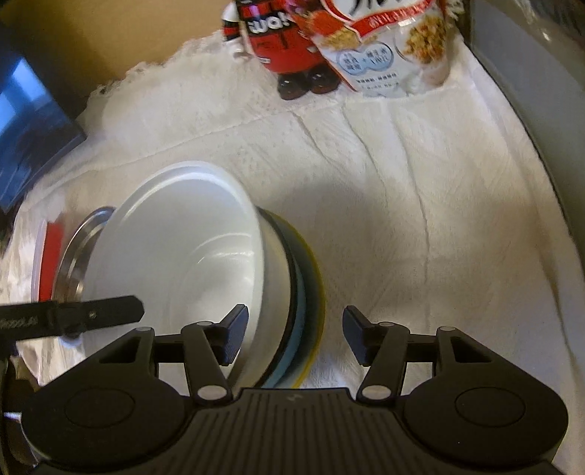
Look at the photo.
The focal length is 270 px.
viewer distance to the spot at pixel (405, 289): 7.7in
depth reading for the spot at pixel (368, 207): 9.3in
distance camera to the spot at pixel (73, 322): 4.8in
distance the spot at pixel (405, 289) to the spot at pixel (166, 175): 7.0in
the spot at pixel (494, 74) depth (from camera): 8.2in
